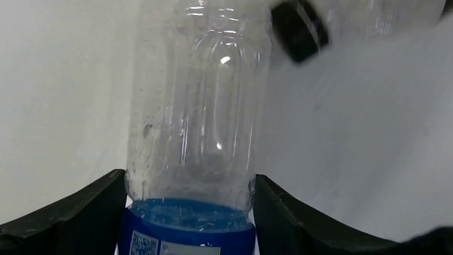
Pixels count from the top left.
The depth of the bottle seen at (187, 239) is 11.2 centimeters.
